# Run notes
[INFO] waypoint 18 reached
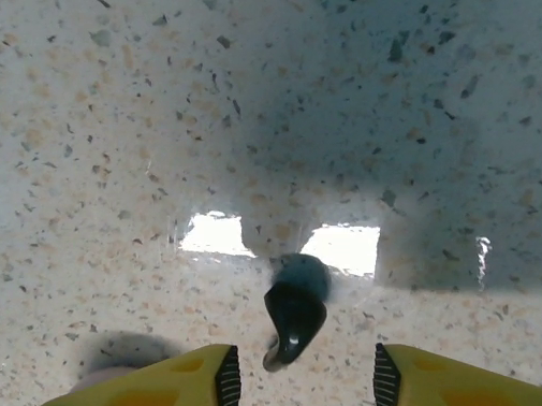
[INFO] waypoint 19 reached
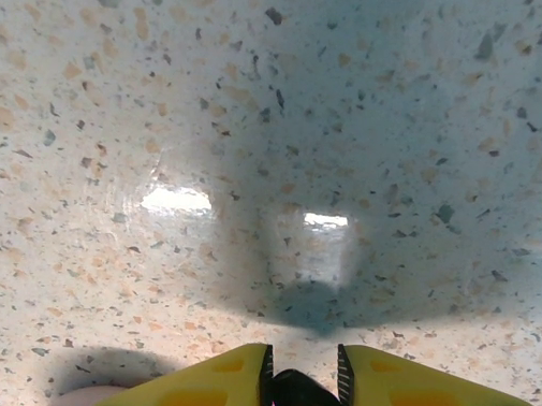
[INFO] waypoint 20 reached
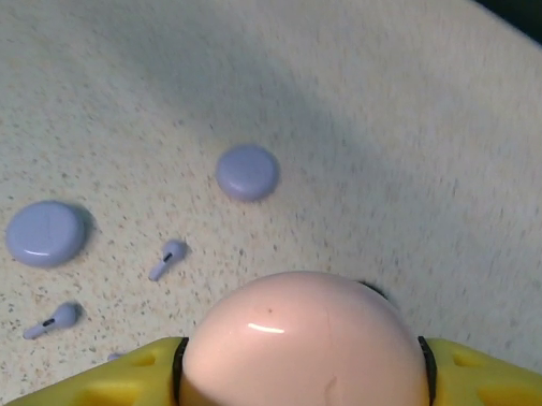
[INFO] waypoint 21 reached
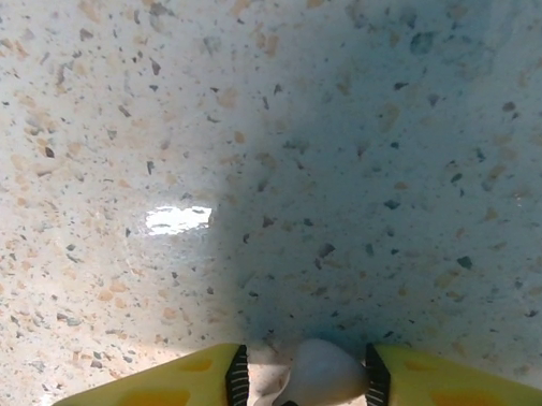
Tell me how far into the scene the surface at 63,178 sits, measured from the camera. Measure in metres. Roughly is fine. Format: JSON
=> {"estimate_m": 0.09}
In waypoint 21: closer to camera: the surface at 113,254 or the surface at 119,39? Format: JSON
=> {"estimate": "surface at 119,39"}
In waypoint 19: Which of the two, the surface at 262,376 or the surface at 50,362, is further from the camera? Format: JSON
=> {"estimate": "surface at 50,362"}
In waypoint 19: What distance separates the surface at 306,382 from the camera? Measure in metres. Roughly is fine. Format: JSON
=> {"estimate_m": 0.09}
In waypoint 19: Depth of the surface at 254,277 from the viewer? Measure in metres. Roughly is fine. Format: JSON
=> {"estimate_m": 0.10}
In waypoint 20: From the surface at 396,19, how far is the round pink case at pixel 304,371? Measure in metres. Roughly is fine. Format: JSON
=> {"estimate_m": 0.50}
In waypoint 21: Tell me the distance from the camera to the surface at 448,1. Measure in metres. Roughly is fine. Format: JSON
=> {"estimate_m": 0.06}
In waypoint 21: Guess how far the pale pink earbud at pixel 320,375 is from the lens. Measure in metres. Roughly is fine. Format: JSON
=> {"estimate_m": 0.08}
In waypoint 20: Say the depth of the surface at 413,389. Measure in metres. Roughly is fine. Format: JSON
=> {"estimate_m": 0.07}
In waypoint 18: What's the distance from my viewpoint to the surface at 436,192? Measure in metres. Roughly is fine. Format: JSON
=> {"estimate_m": 0.09}
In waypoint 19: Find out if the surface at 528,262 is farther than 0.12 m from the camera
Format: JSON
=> {"estimate": false}
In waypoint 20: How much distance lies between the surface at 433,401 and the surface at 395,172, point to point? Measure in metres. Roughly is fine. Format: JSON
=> {"estimate_m": 0.32}
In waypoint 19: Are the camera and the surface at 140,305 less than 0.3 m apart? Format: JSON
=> {"estimate": true}
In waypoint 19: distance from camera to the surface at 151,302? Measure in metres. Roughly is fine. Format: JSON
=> {"estimate_m": 0.10}
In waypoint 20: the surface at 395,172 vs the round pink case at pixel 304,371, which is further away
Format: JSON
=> {"estimate": "surface at 395,172"}
